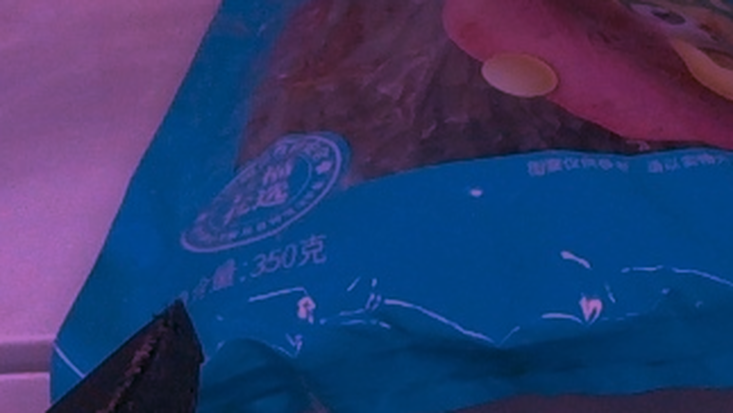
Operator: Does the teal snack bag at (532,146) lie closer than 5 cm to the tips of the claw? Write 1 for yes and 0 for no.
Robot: 0
